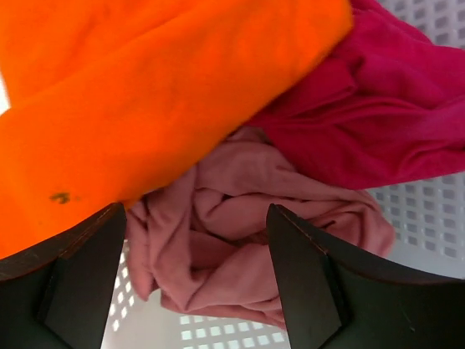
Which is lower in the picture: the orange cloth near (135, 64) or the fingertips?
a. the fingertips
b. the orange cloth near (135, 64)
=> a
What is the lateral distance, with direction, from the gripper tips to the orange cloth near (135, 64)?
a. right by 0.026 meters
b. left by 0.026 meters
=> b
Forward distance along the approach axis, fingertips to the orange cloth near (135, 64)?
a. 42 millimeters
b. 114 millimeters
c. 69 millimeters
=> a
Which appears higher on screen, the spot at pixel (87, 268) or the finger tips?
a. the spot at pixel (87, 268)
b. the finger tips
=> b
